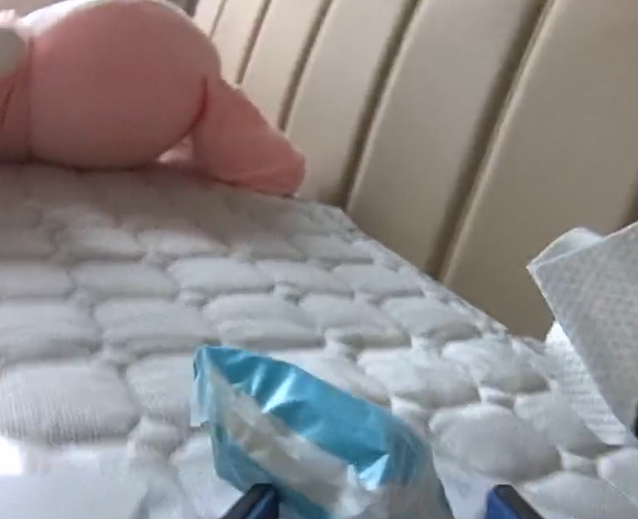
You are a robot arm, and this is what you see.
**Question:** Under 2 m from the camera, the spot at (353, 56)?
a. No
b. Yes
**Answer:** b

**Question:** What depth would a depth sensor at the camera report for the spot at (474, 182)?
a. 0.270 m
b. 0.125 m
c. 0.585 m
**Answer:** c

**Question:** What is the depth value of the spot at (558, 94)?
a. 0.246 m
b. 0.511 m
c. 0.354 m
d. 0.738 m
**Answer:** b

